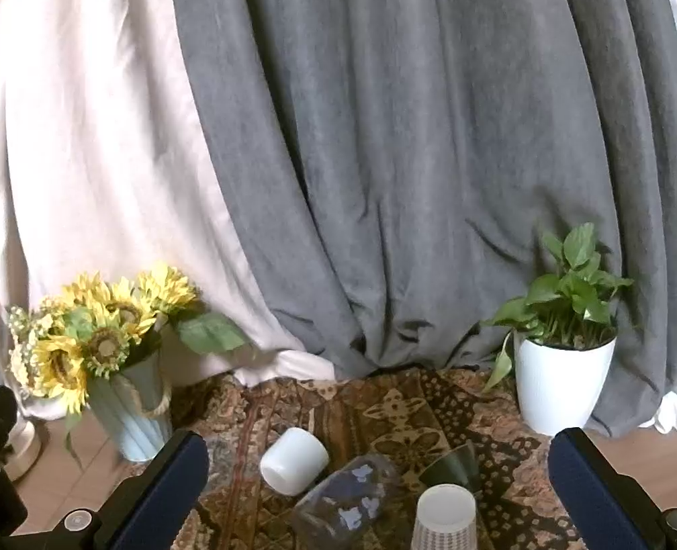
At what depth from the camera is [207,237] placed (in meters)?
0.55

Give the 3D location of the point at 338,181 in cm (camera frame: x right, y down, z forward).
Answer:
(-0.1, -11.8, 51.2)

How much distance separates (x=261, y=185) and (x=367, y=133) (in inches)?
5.94

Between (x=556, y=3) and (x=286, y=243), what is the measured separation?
45.9cm

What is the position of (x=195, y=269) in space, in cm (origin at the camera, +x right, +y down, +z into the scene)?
(-19.8, -1.0, 54.7)

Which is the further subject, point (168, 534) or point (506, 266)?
point (506, 266)

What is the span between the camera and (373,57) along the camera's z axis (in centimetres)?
47.0

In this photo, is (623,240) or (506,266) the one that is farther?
(506,266)

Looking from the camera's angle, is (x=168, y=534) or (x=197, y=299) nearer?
(x=168, y=534)

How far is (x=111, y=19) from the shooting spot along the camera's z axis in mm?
428

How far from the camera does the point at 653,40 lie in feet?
1.03

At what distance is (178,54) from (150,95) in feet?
0.23

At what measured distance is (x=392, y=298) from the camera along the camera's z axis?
1.884 ft

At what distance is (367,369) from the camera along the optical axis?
65.0cm

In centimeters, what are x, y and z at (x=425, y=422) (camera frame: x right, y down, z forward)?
(11.9, 20.2, 53.5)

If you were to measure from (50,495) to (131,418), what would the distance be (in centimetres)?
20.5

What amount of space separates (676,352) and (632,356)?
6.4cm

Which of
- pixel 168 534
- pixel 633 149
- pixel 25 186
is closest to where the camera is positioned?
pixel 168 534

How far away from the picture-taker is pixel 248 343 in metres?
0.64

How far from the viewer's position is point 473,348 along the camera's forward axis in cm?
60.3

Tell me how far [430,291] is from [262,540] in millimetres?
371

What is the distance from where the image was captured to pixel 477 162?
52.7cm

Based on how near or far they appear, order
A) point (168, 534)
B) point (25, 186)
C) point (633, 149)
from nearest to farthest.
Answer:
point (168, 534)
point (633, 149)
point (25, 186)
